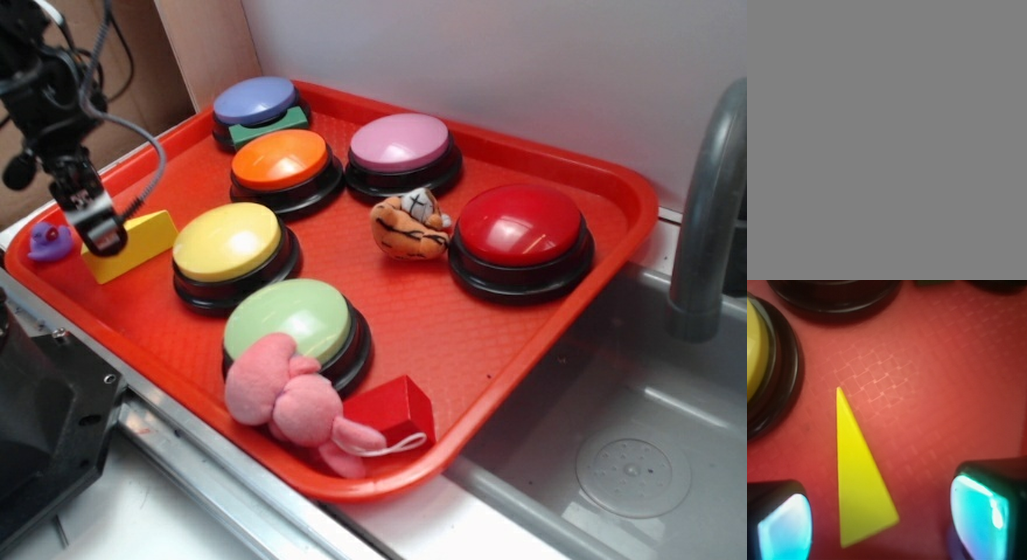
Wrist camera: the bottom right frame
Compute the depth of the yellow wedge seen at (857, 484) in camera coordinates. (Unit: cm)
approximately 10 cm
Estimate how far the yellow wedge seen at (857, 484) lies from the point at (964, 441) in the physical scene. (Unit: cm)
approximately 7 cm
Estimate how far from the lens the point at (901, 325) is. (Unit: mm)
approximately 117 mm
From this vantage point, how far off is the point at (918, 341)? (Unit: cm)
approximately 12 cm
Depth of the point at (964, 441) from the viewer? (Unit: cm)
approximately 11 cm
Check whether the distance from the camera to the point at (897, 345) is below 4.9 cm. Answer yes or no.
no
